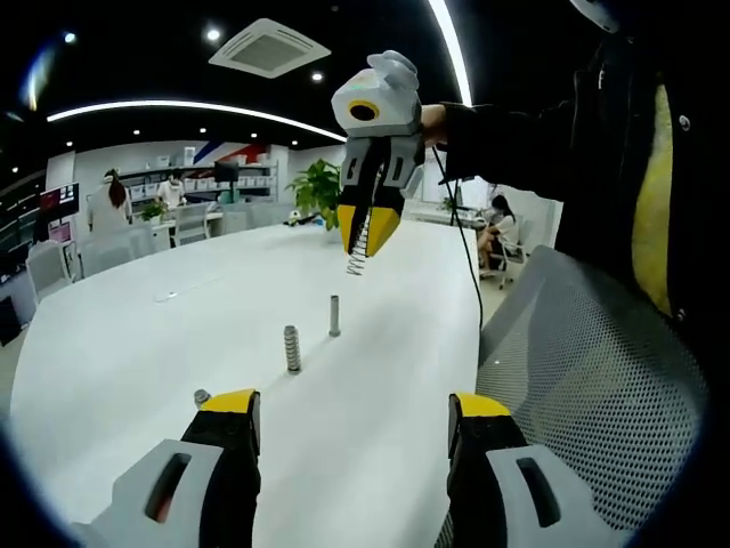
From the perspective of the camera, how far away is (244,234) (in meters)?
1.16

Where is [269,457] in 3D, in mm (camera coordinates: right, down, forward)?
(-75, 143, 150)

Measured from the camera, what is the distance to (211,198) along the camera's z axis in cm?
441.4

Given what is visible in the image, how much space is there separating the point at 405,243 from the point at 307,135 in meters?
6.29

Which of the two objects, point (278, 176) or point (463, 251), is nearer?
point (463, 251)

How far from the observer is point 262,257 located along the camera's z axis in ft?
2.36

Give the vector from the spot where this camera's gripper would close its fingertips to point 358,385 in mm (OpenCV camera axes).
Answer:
(-5, 52, 129)

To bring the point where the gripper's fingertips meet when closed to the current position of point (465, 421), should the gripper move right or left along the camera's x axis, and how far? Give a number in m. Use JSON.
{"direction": "right", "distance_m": 0.039}

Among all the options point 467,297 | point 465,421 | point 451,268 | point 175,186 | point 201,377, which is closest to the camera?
point 465,421

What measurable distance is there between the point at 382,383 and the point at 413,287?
0.31 meters

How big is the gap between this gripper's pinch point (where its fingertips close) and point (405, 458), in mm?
102

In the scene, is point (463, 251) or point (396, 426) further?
point (463, 251)

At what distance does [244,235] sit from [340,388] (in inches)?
44.34

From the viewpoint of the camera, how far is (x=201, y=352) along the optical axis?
266 mm

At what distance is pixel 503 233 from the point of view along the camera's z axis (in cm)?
257.2

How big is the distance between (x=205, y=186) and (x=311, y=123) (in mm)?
2800

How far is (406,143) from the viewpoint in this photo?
208mm

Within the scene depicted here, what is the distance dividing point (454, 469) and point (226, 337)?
0.33m

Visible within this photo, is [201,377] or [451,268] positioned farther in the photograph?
[451,268]

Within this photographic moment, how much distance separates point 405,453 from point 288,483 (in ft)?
0.33

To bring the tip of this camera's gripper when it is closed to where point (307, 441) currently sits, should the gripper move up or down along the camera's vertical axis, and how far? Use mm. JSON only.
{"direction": "down", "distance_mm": 77}

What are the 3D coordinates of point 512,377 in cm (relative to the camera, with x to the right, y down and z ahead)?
(16.6, 10.2, 21.0)

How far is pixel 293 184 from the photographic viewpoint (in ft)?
2.73

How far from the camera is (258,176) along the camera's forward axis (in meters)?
5.50

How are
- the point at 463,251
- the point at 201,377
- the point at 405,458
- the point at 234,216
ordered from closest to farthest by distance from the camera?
the point at 405,458 < the point at 201,377 < the point at 463,251 < the point at 234,216

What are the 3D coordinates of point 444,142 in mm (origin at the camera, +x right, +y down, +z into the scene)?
(109, -183, 260)

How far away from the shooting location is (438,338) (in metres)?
0.33
